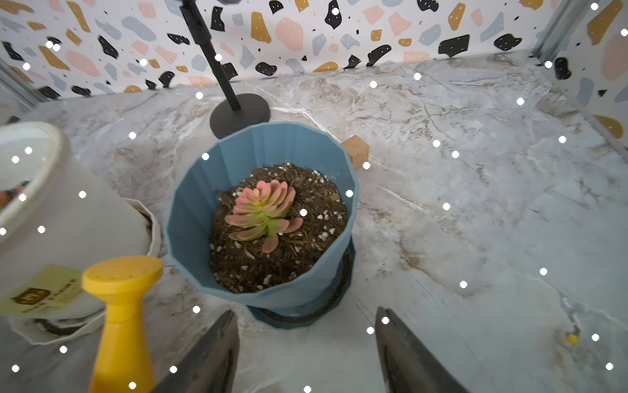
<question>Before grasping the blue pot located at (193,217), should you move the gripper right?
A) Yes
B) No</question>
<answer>B</answer>
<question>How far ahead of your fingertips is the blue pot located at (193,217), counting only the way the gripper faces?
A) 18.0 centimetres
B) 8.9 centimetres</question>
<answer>B</answer>
